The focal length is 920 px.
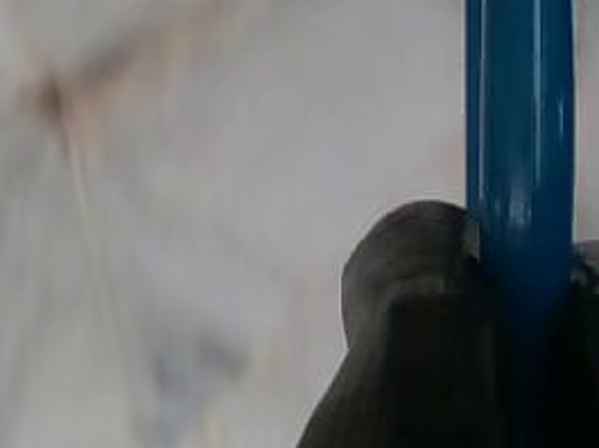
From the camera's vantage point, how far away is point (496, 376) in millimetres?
68

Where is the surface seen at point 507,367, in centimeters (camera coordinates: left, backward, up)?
(-1.7, -7.5, -1.2)

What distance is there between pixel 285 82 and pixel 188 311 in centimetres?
18.7

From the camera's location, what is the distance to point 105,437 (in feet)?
2.410

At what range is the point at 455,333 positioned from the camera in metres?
0.072

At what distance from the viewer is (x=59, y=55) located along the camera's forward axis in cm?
76.6

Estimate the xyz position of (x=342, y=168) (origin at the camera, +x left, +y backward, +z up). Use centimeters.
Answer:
(-3.3, -67.6, 4.0)

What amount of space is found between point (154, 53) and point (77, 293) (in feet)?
0.640

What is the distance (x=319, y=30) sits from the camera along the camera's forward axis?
2.244 ft

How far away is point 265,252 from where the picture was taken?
695 mm

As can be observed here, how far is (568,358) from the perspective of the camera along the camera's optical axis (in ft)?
0.247

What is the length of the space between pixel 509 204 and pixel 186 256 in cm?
64.3

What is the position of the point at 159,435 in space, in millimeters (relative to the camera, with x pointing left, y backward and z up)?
(103, -721, -160)

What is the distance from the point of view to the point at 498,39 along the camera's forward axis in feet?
0.268

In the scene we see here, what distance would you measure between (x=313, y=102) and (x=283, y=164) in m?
0.051

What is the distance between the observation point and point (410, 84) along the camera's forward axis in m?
0.661

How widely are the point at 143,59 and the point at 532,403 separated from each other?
68.2 centimetres

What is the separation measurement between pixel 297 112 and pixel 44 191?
8.57 inches
